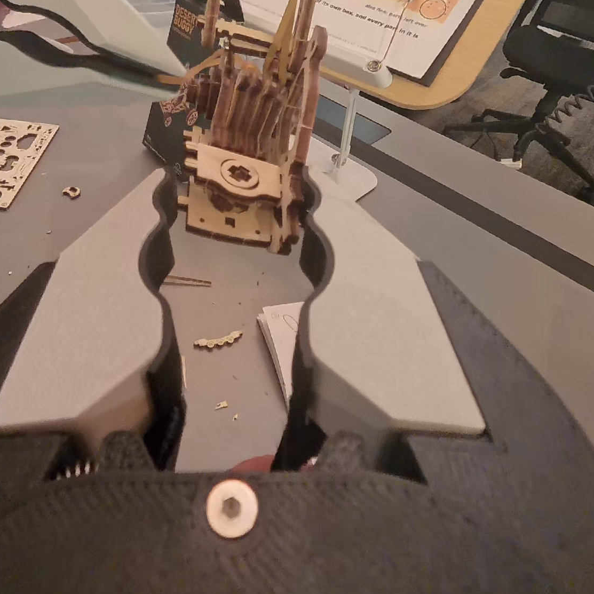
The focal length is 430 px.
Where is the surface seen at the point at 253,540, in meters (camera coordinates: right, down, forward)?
(-0.006, 0.026, 0.053)

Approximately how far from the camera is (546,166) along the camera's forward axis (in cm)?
212.5

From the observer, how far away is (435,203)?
0.558 meters

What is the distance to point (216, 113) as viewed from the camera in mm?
136

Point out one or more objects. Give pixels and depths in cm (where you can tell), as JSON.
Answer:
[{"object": "band", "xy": [196, 72]}, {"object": "partly built wooden model", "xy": [251, 121], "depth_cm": 13.8}, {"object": "black box", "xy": [184, 32], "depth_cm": 39.2}]

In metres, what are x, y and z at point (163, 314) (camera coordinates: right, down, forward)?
(-0.025, 0.003, 0.079)

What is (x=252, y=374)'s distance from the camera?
352mm

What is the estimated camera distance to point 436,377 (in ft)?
0.251

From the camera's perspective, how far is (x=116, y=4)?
0.333 ft

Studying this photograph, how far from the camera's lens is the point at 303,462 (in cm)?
31.6

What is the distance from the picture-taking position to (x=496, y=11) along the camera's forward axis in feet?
1.183
